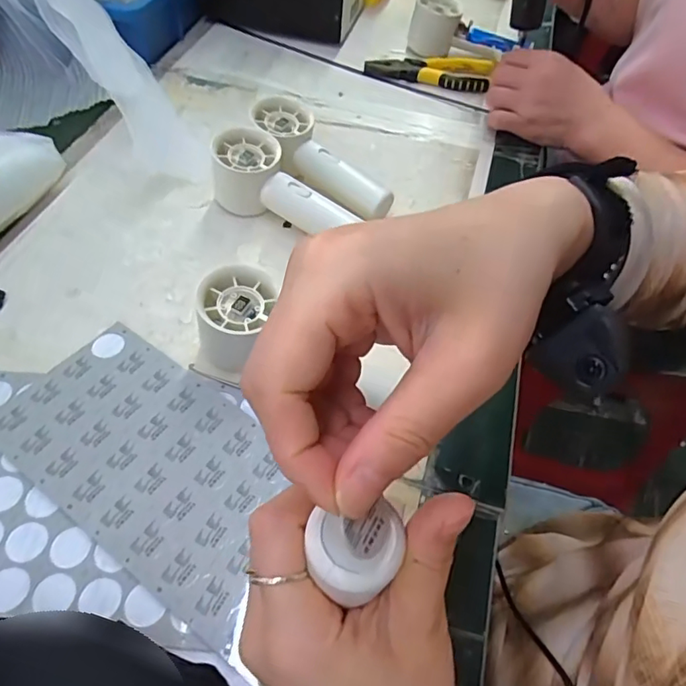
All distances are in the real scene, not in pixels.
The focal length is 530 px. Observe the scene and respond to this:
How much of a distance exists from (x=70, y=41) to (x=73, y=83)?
83 millimetres

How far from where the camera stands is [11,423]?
339 millimetres

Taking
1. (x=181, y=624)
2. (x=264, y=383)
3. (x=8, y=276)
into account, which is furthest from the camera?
(x=8, y=276)

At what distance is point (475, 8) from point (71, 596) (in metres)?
0.860

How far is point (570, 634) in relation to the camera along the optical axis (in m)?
0.316

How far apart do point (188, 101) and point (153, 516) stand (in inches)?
17.52

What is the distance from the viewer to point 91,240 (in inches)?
17.15

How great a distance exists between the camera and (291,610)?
0.164 m

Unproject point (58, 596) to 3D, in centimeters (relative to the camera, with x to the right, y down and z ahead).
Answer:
(-15.3, 13.6, 28.6)

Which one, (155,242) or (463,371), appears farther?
(155,242)

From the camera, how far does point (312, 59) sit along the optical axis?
637 millimetres

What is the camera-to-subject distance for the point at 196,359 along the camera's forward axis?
1.234 feet

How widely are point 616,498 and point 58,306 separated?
1069mm

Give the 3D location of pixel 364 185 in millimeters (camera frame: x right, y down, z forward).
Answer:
(19, -136, 462)

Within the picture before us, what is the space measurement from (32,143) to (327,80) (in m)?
0.324

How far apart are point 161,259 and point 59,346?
105 mm

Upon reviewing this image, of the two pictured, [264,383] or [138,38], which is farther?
[138,38]

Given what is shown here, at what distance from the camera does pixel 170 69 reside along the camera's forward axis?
24.01 inches

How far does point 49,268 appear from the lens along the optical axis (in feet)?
1.367

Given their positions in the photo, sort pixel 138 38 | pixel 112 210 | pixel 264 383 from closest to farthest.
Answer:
pixel 264 383 → pixel 112 210 → pixel 138 38

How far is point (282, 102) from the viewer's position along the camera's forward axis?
0.481 metres

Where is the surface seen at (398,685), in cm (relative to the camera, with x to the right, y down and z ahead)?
(1.8, 10.9, 17.0)

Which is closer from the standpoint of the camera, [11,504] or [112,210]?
[11,504]
